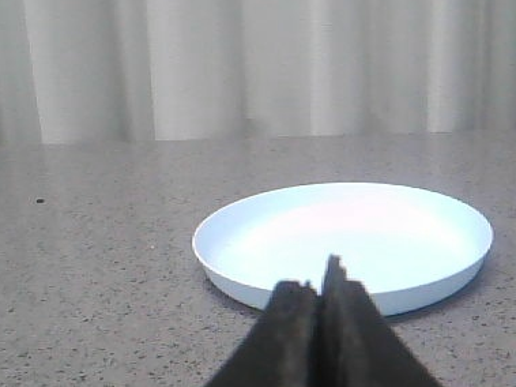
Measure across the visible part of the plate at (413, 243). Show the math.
Actual span ≈ 17.8 cm
Edges: (194, 238), (485, 254)
Apparent span = √((485 − 194)² + (254 − 238)²) = 291 px
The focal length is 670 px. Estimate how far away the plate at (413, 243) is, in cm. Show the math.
Depth = focal length × actual span ÷ apparent span = 670 × 17.8 ÷ 291 = 41.0 cm
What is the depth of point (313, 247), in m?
0.447
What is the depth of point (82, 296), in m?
0.391
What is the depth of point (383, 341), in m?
0.096
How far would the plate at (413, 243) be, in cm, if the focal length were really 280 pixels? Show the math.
Depth = focal length × actual span ÷ apparent span = 280 × 17.8 ÷ 291 = 17.1 cm
